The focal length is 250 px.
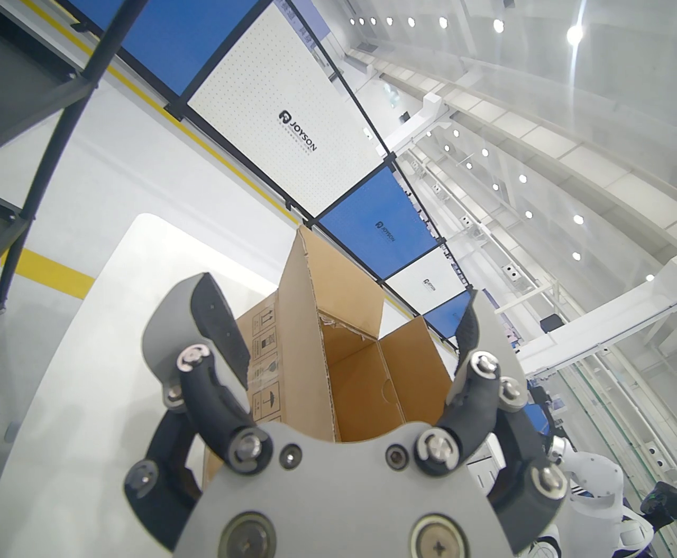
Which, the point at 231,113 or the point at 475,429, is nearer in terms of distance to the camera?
the point at 475,429

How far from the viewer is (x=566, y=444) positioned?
494 mm

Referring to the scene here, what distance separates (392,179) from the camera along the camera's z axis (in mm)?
2593

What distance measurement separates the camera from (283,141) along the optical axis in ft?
7.159

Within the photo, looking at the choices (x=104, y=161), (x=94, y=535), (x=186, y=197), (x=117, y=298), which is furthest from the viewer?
(x=186, y=197)

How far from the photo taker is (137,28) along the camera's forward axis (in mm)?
1584

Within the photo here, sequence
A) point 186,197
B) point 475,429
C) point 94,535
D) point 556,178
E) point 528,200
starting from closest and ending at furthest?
point 475,429, point 94,535, point 186,197, point 556,178, point 528,200

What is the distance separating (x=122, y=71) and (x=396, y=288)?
360.3 cm

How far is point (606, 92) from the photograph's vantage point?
3265 millimetres

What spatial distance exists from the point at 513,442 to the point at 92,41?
2939 mm

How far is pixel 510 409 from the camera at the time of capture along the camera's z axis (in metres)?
0.077

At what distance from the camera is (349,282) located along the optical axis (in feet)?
1.713

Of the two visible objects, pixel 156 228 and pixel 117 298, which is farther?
pixel 156 228

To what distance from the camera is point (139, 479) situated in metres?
0.062

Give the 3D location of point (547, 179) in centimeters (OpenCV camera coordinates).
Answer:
(412.8, -203.6, 495.8)

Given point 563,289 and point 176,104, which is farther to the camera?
point 563,289

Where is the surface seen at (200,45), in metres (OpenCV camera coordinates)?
(-1.049, -1.694, 1.701)

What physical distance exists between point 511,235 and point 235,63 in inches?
264.75

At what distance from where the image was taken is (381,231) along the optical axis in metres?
3.039

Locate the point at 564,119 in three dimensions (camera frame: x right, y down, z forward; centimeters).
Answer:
(388.4, -285.6, 416.2)

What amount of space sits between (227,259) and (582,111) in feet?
19.536

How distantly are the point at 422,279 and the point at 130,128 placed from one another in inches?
136.06

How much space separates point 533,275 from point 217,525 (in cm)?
741.3
